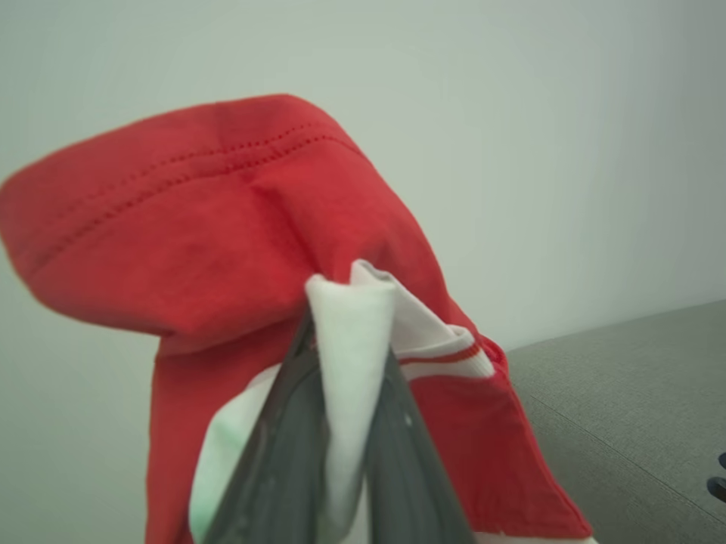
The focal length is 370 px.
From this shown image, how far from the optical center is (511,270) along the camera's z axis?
70.8 centimetres

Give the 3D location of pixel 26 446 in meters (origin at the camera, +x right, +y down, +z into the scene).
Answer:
(-0.480, 0.249, 0.462)

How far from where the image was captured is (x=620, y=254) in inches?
31.51

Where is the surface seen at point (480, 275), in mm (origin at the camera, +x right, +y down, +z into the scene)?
(215, 7, 686)

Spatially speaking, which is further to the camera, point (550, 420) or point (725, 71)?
point (725, 71)

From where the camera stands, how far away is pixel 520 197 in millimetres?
674

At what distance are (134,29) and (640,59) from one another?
0.82 m

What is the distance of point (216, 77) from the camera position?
456mm

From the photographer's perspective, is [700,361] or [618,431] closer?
[618,431]

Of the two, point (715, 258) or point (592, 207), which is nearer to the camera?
point (592, 207)

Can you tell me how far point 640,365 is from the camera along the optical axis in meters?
0.59

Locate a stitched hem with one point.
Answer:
(172,172)

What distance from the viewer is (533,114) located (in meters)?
0.64

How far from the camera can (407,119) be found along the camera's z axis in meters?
0.56

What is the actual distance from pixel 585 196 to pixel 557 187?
76 mm

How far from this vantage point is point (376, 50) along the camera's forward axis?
521 mm

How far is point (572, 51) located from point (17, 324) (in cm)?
93.0

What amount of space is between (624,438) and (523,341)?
0.31m
